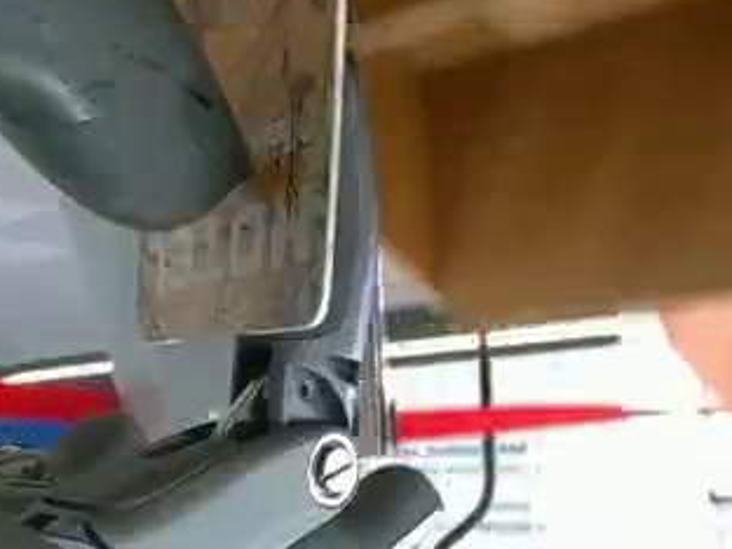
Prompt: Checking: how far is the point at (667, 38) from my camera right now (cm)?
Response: 22 centimeters

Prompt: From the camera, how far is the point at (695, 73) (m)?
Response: 0.21 meters

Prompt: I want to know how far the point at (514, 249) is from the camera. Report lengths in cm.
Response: 22 centimeters

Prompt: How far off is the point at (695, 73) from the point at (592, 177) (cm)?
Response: 3 centimeters

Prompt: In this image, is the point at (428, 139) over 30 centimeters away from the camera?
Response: No

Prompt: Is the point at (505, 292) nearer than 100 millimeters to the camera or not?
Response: No

